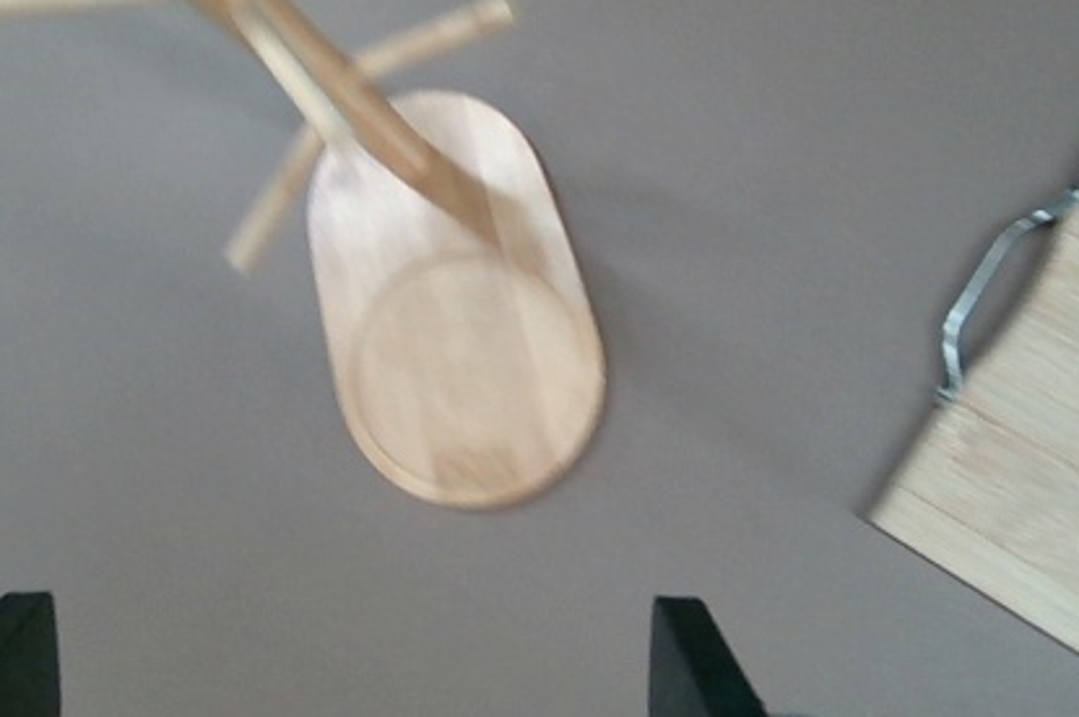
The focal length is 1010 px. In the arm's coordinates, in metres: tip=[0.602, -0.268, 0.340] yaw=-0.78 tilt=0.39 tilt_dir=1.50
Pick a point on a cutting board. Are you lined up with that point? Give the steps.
Cutting board: pixel (1075, 481)
Where the gripper would land: (583, 535)
Offset right in the image ≈ 0.212 m
Offset up in the image ≈ 0.021 m
Image right, in the arm's axes = (cos(yaw), sin(yaw)) = (cos(-0.78), sin(-0.78)) = (0.711, -0.703)
Image up, in the arm's axes = (-sin(yaw), cos(yaw)) = (0.703, 0.711)
Move = offset right × image right + offset up × image up = 0.212 × (0.711, -0.703) + 0.021 × (0.703, 0.711) = (0.165, -0.134) m
New position = tip + move = (0.602, -0.268) + (0.165, -0.134) = (0.767, -0.402) m
Distance to move = √(0.165² + (-0.134)²) = 0.213 m
Lined up (within 0.02 m)? 0.213 ≥ 0.02, so no
